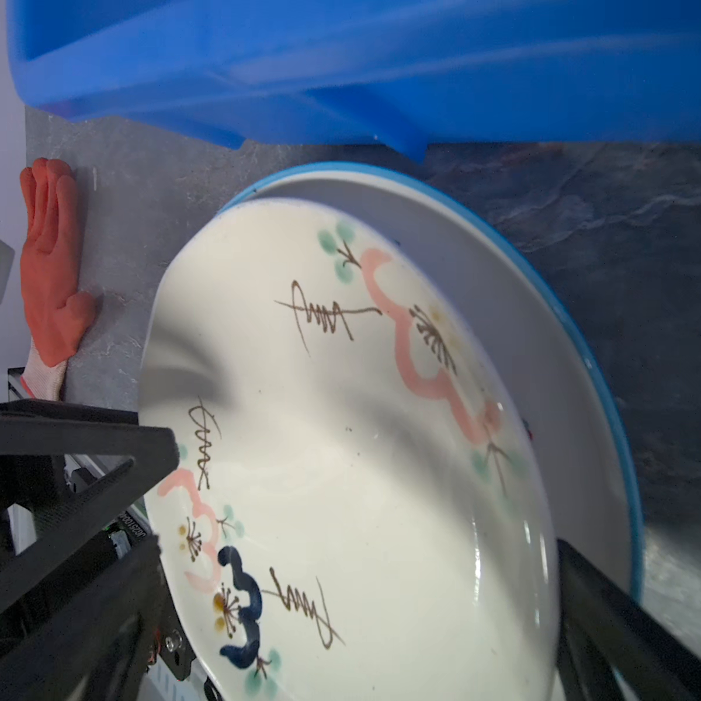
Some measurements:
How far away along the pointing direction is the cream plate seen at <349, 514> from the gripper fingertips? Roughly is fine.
4 centimeters
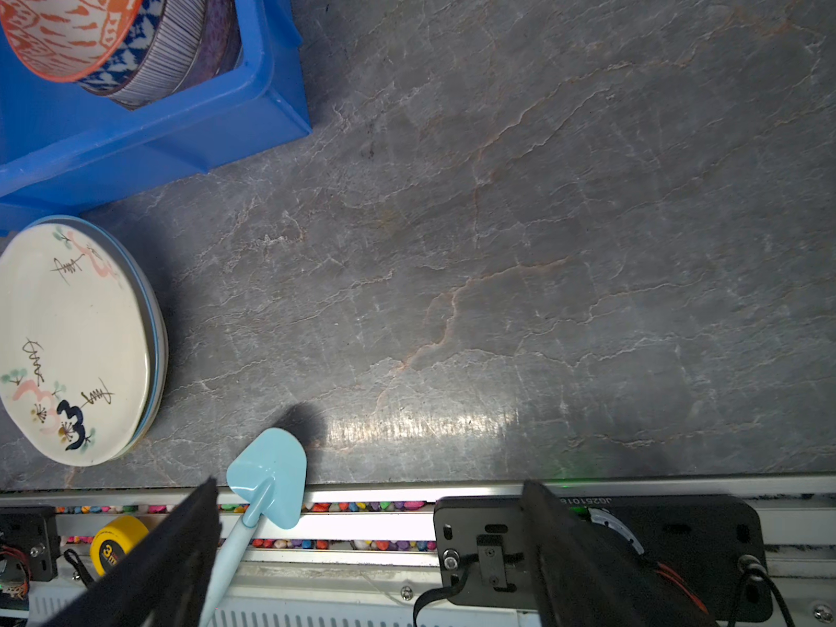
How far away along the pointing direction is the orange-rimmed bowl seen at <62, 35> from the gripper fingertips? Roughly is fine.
20 centimeters
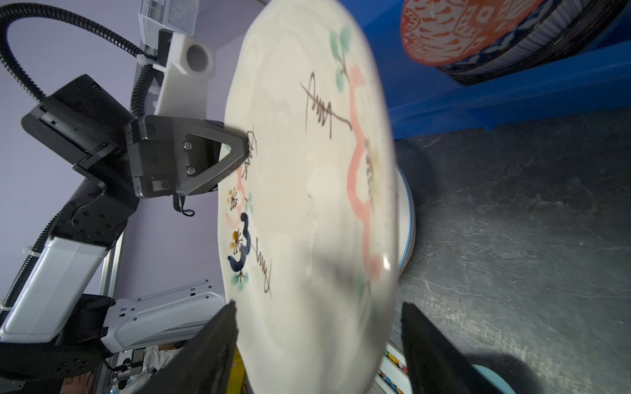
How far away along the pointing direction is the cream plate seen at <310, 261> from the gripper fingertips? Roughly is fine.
2 centimeters
